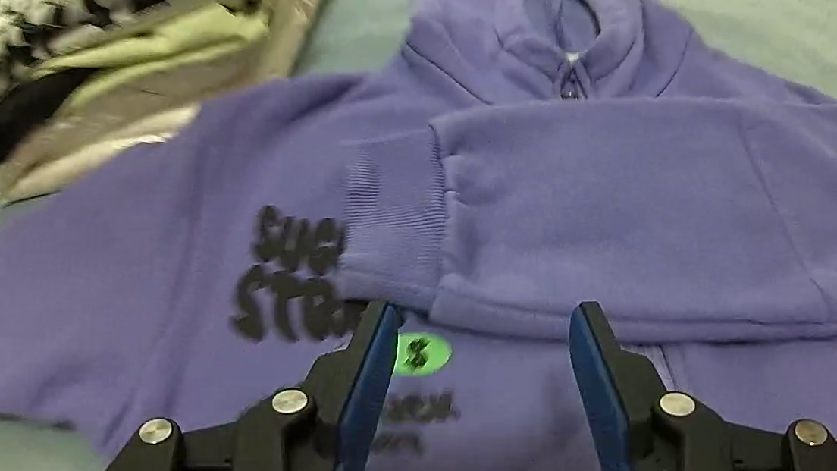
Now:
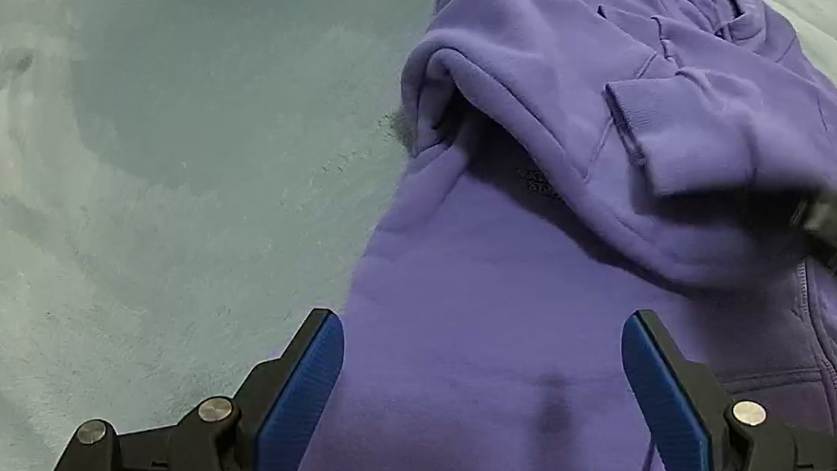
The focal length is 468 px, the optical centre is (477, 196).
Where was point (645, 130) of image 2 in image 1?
hidden
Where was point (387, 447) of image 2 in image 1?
out of view
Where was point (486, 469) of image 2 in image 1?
out of view
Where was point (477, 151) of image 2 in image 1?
hidden
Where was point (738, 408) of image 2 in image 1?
on the gripper
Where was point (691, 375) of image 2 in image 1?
on the gripper
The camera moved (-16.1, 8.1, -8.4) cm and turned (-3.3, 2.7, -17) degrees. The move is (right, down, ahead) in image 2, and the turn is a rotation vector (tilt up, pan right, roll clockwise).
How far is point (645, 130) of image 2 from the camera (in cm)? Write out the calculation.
Match in image 1: hidden, so can't triangulate
Depth ~ 21.0 cm
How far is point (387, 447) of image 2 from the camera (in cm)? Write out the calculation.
Match in image 1: out of view, so can't triangulate
Depth ~ 13.4 cm
